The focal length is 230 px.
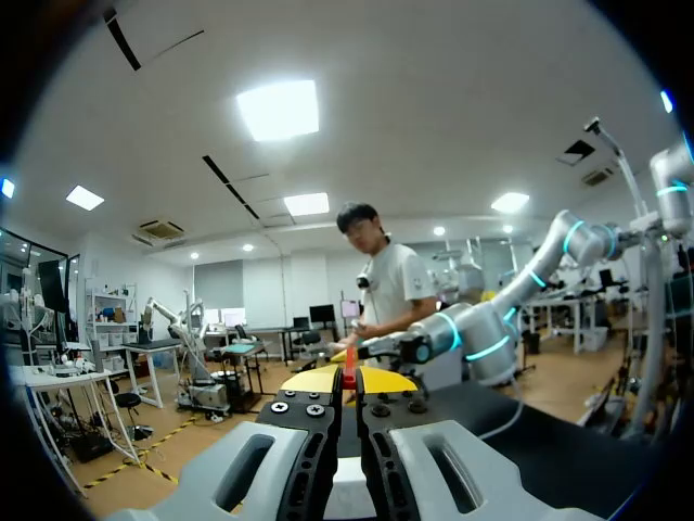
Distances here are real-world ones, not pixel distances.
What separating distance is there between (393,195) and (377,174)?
2.269 ft

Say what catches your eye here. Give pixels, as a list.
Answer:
- red tape [349, 368]

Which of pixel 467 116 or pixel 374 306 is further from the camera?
pixel 467 116

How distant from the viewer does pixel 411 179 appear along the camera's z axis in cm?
277.7

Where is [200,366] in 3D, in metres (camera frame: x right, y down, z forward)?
(-1.784, 1.146, 2.085)

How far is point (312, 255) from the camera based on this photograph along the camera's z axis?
509.0cm

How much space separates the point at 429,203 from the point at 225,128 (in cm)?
318.0

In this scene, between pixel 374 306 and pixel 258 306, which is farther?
pixel 258 306

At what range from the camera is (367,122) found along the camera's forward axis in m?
1.71

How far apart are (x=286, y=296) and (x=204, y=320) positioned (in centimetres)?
231.0

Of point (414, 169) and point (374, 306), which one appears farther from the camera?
point (414, 169)

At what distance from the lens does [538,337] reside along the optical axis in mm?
2465

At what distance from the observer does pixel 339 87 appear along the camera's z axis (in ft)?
4.26

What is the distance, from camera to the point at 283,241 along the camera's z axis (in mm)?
4375

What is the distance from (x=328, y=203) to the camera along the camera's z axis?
3258mm

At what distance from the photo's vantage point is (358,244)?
1030 millimetres

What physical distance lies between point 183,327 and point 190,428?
4.220 feet

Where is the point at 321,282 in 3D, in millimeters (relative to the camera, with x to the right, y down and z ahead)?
(-675, 313, 5006)
